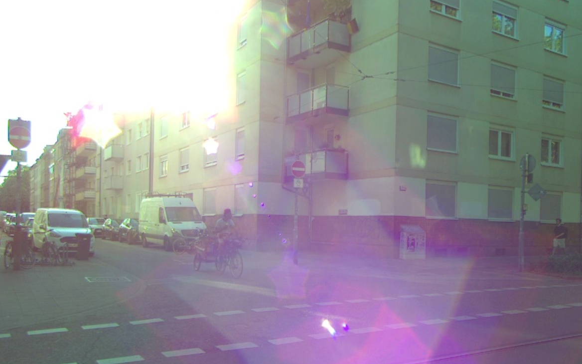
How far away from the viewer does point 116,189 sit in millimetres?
46839

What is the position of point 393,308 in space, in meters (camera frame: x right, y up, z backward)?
(1.76, -2.10, -8.36)

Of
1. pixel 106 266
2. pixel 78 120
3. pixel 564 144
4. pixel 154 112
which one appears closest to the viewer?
pixel 106 266

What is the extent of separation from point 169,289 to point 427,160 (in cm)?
1383

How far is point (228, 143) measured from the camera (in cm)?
2599

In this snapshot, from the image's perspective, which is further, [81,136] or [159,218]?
[81,136]

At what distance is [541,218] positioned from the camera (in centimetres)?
2497

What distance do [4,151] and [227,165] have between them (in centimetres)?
1413

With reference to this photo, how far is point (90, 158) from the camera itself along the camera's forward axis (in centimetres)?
6010

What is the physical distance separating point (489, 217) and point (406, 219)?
5.19m

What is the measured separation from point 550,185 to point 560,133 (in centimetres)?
277

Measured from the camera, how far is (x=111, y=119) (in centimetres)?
4555

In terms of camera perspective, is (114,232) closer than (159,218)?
No

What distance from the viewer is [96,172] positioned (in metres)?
56.1

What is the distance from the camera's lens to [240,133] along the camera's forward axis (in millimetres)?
24909

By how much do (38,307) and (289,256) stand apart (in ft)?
38.9

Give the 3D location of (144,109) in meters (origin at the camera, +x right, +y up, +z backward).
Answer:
(-11.73, 5.55, -39.39)

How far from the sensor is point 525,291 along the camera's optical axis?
1096 cm

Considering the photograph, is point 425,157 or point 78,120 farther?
point 78,120

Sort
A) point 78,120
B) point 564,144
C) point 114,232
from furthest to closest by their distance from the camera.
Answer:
1. point 78,120
2. point 114,232
3. point 564,144

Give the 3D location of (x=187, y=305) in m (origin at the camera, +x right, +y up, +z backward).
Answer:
(-1.82, -2.08, -8.40)

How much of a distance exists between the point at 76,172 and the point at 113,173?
48.0 ft

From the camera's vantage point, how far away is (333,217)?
2285cm
